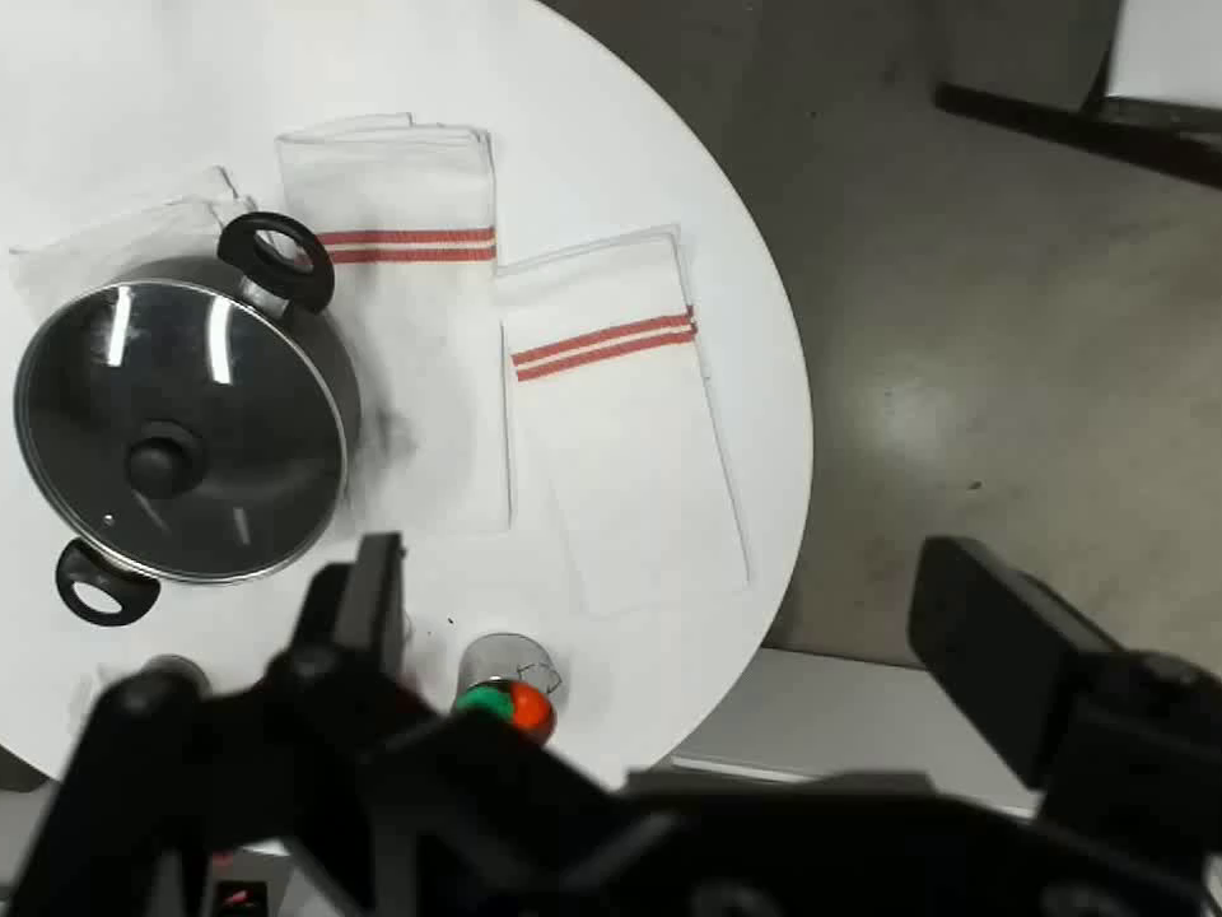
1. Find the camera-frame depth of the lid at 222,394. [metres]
0.653 metres
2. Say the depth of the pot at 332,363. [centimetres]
68.6 centimetres
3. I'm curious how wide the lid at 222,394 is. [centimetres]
24.1 centimetres
